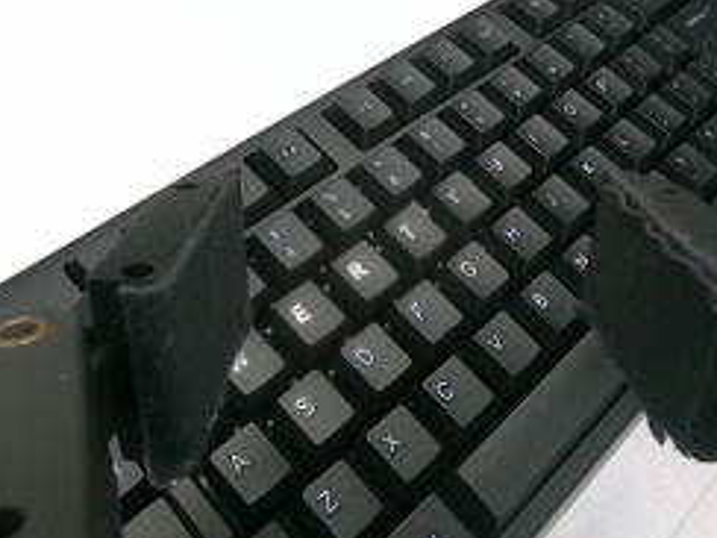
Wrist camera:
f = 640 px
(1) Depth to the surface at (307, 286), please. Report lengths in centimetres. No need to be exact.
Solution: 16 centimetres, roughly.
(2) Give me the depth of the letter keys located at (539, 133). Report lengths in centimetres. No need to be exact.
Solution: 20 centimetres from the camera.
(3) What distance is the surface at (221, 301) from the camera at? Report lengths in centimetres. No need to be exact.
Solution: Approximately 10 centimetres.
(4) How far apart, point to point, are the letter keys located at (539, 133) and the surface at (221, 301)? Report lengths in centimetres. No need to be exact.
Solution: Looks like 13 centimetres.
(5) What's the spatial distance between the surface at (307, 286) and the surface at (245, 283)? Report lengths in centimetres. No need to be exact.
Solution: Estimated: 4 centimetres.
